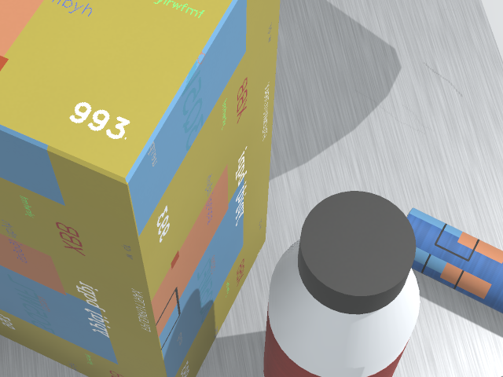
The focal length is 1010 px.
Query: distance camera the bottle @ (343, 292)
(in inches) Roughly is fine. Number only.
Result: 10
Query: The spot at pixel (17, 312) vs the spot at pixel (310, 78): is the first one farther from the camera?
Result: No.
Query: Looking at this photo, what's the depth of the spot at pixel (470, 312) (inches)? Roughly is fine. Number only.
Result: 15
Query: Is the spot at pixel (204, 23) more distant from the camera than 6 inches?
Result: Yes.
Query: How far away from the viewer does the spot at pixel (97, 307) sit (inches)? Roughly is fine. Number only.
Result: 11
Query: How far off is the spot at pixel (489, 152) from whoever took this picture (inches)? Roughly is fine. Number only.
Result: 16
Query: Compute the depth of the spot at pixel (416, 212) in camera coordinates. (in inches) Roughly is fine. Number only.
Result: 15
